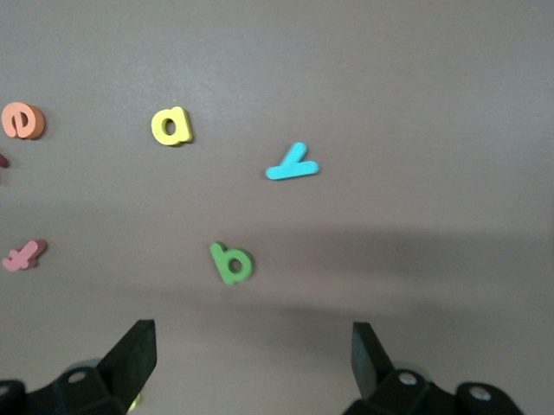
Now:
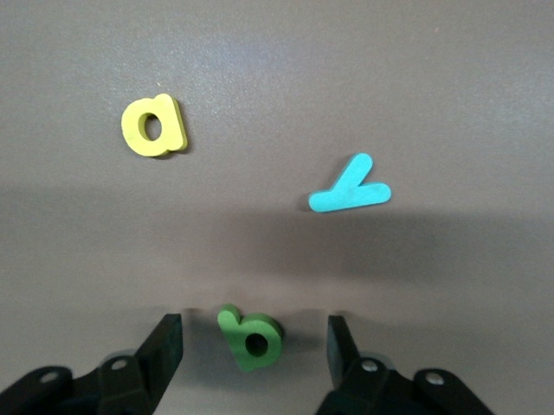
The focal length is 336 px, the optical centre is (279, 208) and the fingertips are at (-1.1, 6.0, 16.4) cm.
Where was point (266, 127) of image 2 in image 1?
[241, 126]
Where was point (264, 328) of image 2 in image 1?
[240, 255]
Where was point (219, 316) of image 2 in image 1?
[211, 246]
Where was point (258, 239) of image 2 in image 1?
[235, 198]
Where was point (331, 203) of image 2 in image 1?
[279, 174]
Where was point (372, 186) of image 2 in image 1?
[306, 163]
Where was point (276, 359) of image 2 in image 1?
[247, 274]
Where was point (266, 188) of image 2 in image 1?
[240, 165]
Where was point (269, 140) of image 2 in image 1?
[243, 134]
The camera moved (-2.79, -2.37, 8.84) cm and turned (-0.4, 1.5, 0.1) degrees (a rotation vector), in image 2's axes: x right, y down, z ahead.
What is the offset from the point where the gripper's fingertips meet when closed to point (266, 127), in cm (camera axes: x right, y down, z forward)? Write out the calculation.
Same point in image 1: (241, 126)
Lens distortion: small
Corrected for the turn = (241, 126) rotated by (0.4, -1.5, -0.1) degrees = (232, 123)
Shift in x = 232 - 266 = -34 px
Pixels from centre = 232 - 279 = -47 px
Depth = (focal length * move right - pixels from centre * move ahead) / shift = (336 * (-2.79) - (-47) * 8.84) / (-34) = (-937.44 - (-415.48)) / (-34) = -521.96 / (-34) = 15.4 cm
Right of the camera = (x - centre x) * depth / focal length = (266 - 279) * 15.4 / 336 = -0.6 cm
Down from the camera = (y - centre y) * depth / focal length = (127 - 208) * 15.4 / 336 = -3.7 cm
From the fingertips = (right, down, depth) - fingertips = (-0.6, -3.7, 15.4) - (-1.1, 6.0, 16.4) = (0.5, -9.7, -1.0) cm
Between the fingers? no
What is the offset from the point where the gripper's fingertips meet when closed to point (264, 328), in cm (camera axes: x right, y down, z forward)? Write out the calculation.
Same point in image 1: (240, 255)
Lens distortion: small
Corrected for the turn = (240, 255) rotated by (0.4, -1.5, -0.1) degrees = (231, 253)
Shift in y = 253 - 328 = -75 px
Pixels from centre = 253 - 208 = 45 px
Depth = (focal length * move down - pixels from centre * move ahead) / shift = (336 * (-2.37) - 45 * 8.84) / (-75) = (-796.32 - 397.8) / (-75) = -1194.12 / (-75) = 15.9 cm
Right of the camera = (x - centre x) * depth / focal length = (264 - 279) * 15.9 / 336 = -0.7 cm
Down from the camera = (y - centre y) * depth / focal length = (328 - 208) * 15.9 / 336 = 5.7 cm
From the fingertips = (right, down, depth) - fingertips = (-0.7, 5.7, 15.9) - (-1.1, 6.0, 16.4) = (0.4, -0.3, -0.5) cm
Between the fingers? yes
